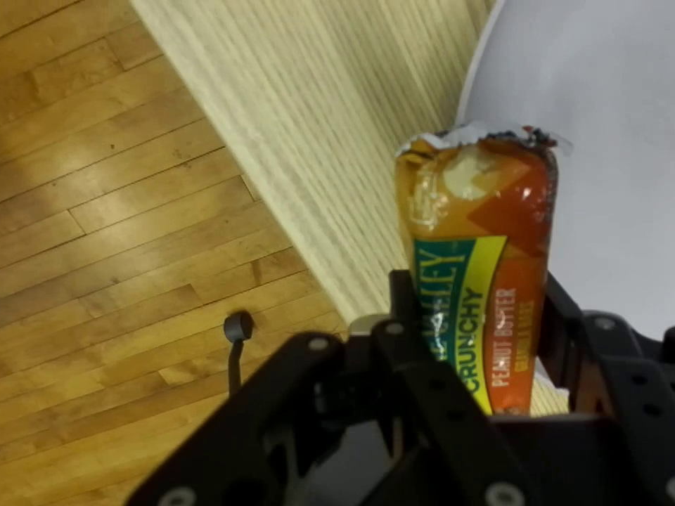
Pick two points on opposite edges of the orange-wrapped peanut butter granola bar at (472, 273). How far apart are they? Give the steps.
True size ≈ 3.4 cm
Opposite edges: (413, 273), (545, 273)
Apparent size = 545 - 413 = 132 px
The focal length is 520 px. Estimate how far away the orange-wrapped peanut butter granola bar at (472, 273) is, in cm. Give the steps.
Depth = focal length · true size / apparent size = 520 · 3.4 / 132 = 13.4 cm
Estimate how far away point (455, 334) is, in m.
0.140
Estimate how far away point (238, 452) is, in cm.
8.8
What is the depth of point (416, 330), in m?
0.128
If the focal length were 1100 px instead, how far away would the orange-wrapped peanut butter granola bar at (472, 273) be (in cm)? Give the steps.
Depth = focal length · true size / apparent size = 1100 · 3.4 / 132 = 28.3 cm
